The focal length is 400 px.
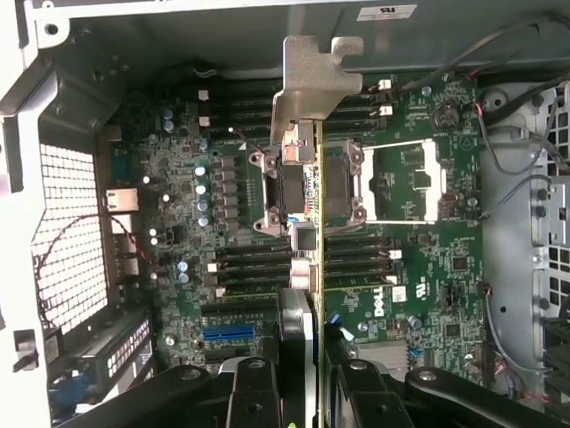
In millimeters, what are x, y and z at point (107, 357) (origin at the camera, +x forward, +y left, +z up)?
(235, 108, -87)

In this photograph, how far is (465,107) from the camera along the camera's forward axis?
330mm

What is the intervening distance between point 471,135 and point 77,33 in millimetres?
297

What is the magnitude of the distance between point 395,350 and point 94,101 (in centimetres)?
29.7

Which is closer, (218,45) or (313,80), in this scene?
(313,80)

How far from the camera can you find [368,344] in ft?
1.100

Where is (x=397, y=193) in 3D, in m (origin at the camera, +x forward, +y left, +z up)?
(0.333, -0.094, 0.017)

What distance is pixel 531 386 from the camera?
348mm

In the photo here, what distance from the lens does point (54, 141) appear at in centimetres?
23.2

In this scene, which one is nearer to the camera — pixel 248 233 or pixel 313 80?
pixel 313 80

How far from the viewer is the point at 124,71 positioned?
0.272 meters

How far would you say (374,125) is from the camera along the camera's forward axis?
0.324m

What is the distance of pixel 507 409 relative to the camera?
3.39 inches

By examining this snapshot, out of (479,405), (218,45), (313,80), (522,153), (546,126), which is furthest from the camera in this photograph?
(522,153)

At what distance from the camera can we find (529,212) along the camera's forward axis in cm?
35.5

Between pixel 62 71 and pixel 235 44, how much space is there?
109 mm

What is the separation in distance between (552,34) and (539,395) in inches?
11.66

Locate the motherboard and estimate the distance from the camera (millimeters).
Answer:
[438,274], 338 millimeters
